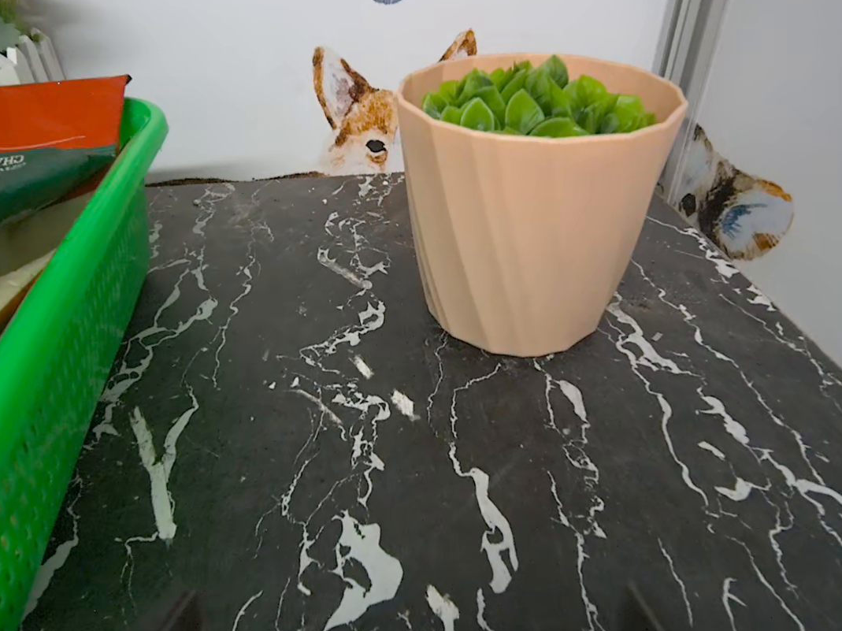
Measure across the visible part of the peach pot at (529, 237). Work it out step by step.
Physical size: about 11.4 cm
Opposite edges: (409, 213), (652, 195)
Apparent size = sqrt((652 - 409)^2 + (213 - 195)^2) = 244 px
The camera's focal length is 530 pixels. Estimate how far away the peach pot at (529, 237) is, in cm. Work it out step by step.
Depth = focal length * physical size / apparent size = 530 * 11.4 / 244 = 24.8 cm
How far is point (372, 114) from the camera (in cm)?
50.3
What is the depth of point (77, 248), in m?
0.19
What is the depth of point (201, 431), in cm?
25.6
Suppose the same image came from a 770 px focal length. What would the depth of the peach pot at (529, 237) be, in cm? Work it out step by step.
Depth = focal length * physical size / apparent size = 770 * 11.4 / 244 = 36.0 cm
